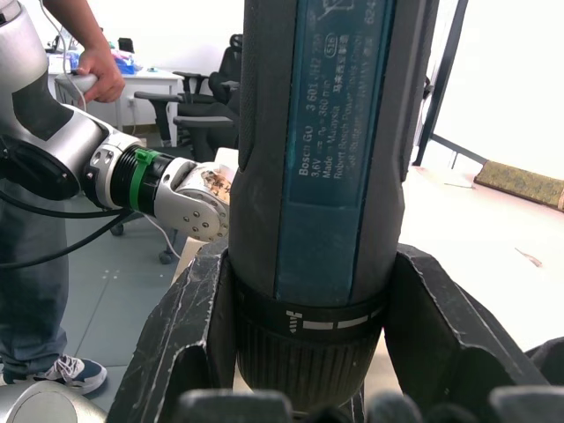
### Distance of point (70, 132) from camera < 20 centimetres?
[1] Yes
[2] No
2

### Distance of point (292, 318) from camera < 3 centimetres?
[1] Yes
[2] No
2

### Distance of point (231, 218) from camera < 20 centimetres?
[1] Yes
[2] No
1

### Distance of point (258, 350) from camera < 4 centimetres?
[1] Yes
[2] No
2

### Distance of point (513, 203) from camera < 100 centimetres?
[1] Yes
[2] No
1

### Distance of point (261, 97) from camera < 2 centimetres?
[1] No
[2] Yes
1

